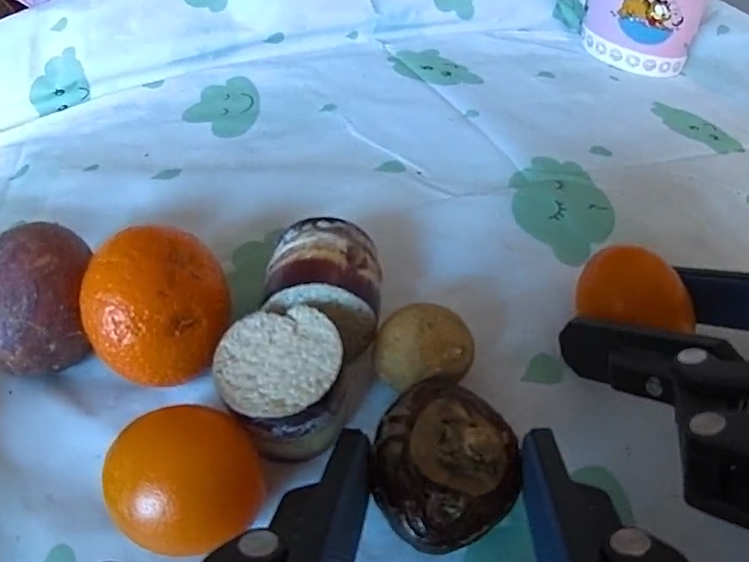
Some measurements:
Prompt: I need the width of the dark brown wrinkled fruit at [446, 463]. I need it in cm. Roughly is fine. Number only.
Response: 4

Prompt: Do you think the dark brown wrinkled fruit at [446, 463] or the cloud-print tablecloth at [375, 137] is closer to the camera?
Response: dark brown wrinkled fruit

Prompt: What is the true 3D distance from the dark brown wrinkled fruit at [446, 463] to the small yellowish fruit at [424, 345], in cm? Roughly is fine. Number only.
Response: 3

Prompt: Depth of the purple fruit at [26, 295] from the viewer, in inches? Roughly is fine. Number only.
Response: 4

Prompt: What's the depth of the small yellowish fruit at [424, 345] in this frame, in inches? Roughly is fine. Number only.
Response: 5

